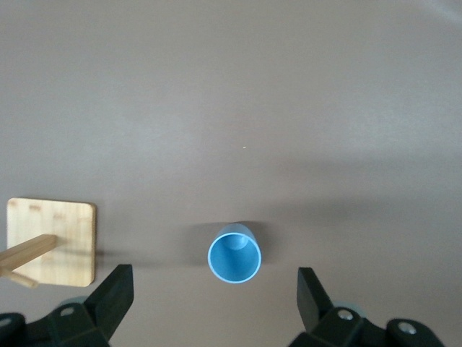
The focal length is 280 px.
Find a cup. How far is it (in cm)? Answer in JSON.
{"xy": [234, 254], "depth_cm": 50.7}
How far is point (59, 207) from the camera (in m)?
0.515
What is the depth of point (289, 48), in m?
0.489
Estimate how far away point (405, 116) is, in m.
0.494
